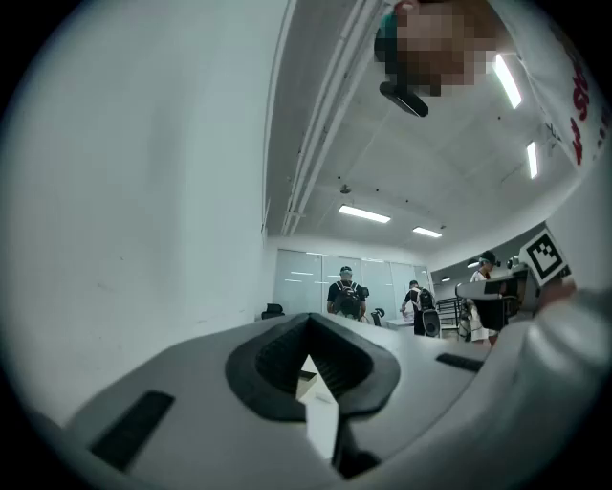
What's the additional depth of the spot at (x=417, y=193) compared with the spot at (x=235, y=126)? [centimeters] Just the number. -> 263
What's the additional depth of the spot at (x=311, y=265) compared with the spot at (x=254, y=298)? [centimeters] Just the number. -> 106
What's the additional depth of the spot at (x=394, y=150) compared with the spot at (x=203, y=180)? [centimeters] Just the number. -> 185
